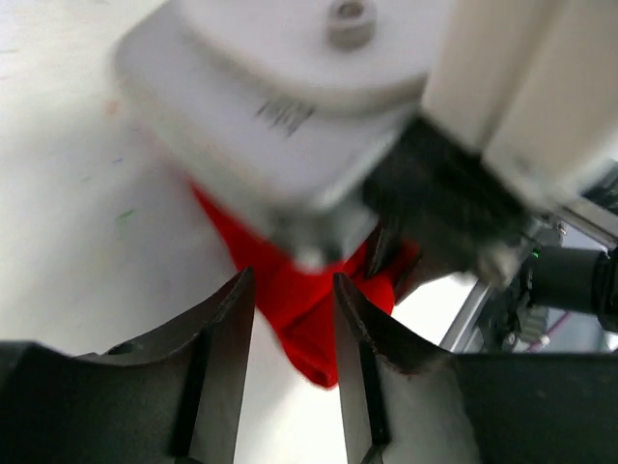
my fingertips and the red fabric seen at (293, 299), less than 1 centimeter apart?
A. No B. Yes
A.
